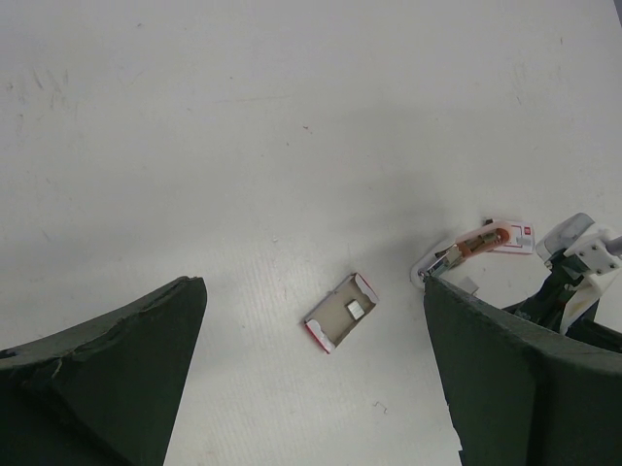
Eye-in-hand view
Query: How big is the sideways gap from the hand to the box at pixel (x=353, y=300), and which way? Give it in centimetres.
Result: Estimate: 4.0 centimetres right.
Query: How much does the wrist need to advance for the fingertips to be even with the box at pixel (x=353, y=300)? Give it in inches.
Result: Still 4.4 inches.
